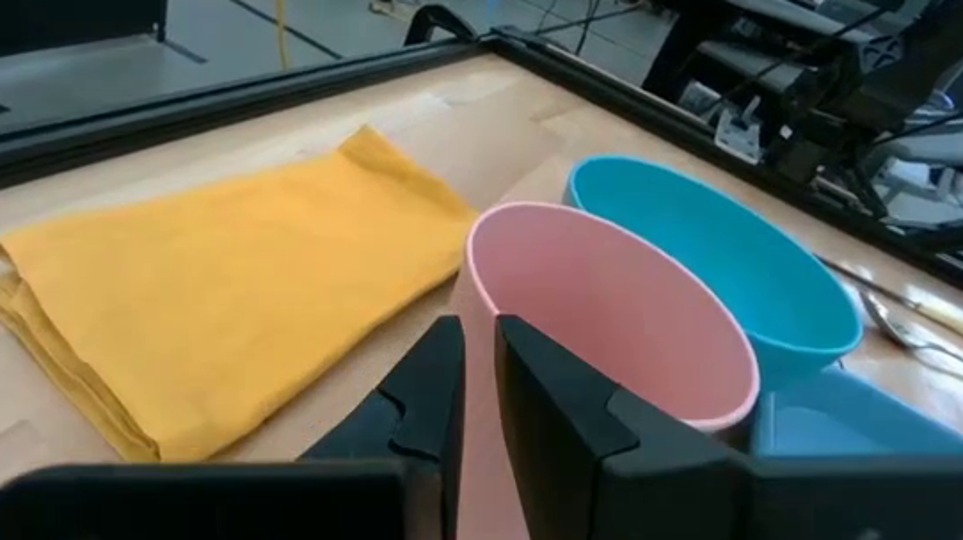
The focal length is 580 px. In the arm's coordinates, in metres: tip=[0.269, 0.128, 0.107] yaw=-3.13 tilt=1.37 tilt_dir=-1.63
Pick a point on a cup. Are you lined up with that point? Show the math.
Cup: pixel (628, 317)
Going straight down, the gripper lands: below the picture
Gap right in the picture ≈ 0.066 m
Gap up in the picture ≈ 0.055 m
Picture right, in the arm's axes = (cos(yaw), sin(yaw)) = (cos(-3.13), sin(-3.13)) = (-1.000, -0.012)
Picture up, in the arm's axes = (-sin(yaw), cos(yaw)) = (0.012, -1.000)
Move = gap right × picture right + gap up × picture up = 0.066 × (-1.000, -0.012) + 0.055 × (0.012, -1.000) = (-0.065, -0.056) m
Target = tip + move = (0.269, 0.128) + (-0.065, -0.056) = (0.204, 0.072) m
Distance to move = √((-0.065)² + (-0.056)²) = 0.086 m
Lined up (within 0.02 m)? 0.086 ≥ 0.02, so no
